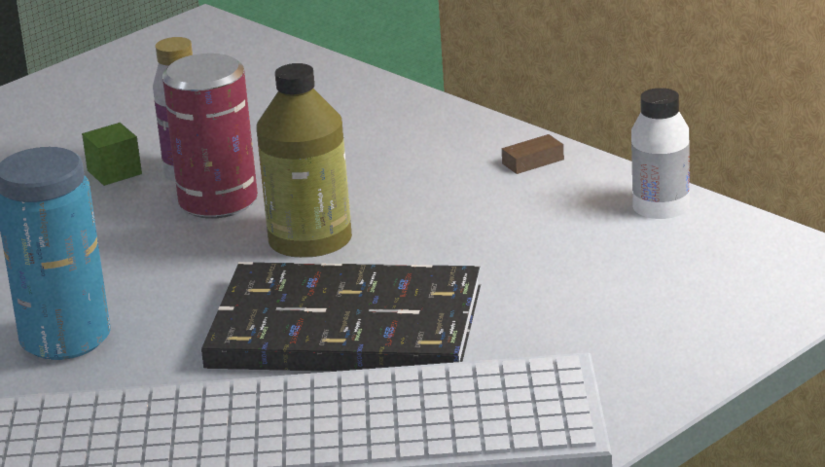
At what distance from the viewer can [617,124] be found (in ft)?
7.833

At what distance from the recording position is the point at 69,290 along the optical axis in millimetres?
1644

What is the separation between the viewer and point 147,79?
211.3 cm

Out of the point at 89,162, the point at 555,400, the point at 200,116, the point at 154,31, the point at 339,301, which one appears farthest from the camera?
the point at 154,31

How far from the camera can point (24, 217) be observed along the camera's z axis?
161.3 centimetres

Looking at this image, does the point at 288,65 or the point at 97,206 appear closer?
the point at 288,65

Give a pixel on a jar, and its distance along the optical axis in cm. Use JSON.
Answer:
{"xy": [52, 253], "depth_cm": 162.6}

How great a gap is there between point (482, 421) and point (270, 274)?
266mm

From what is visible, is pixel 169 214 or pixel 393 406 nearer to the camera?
pixel 393 406

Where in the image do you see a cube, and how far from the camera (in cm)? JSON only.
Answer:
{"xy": [112, 154], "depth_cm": 191.5}

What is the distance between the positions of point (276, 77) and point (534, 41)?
73.3cm

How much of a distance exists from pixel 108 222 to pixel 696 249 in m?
0.482

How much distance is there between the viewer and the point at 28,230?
161.7 centimetres

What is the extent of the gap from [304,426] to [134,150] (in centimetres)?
46.2

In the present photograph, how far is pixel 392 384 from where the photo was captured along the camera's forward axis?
158.9 cm

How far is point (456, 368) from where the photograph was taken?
1.597 metres

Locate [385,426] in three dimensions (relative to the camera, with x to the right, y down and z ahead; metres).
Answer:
(-0.018, 0.131, 1.537)

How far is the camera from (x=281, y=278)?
1727mm

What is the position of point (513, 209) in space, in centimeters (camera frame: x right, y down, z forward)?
(8.2, -1.9, 183.8)
